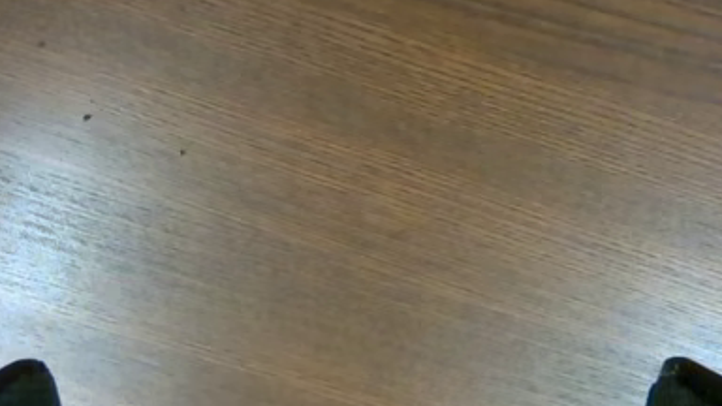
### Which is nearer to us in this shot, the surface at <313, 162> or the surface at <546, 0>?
surface at <546, 0>

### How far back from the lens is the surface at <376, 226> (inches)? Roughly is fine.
10

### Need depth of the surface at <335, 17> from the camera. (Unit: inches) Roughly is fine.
9

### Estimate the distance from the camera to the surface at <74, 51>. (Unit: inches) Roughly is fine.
9

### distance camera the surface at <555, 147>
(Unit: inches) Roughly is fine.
9

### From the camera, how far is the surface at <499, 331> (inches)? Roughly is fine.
10

